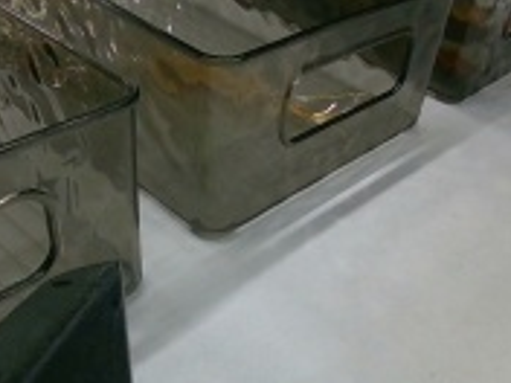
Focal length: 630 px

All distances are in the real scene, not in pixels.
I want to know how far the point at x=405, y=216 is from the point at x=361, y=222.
Approximately 2.1 cm.

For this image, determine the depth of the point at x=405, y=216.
Approximately 27.3 cm.

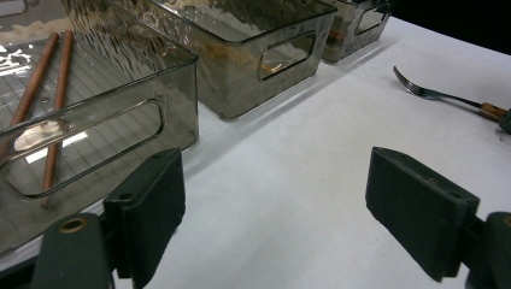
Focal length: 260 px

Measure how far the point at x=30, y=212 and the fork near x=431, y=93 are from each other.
Approximately 38.6 cm.

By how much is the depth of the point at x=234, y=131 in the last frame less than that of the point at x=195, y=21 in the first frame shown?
18.0 cm.

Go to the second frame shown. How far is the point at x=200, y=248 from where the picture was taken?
Approximately 16.1 cm.

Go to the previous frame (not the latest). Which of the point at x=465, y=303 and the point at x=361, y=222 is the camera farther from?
The point at x=361, y=222.

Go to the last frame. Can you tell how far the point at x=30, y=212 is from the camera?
Approximately 13.9 cm.

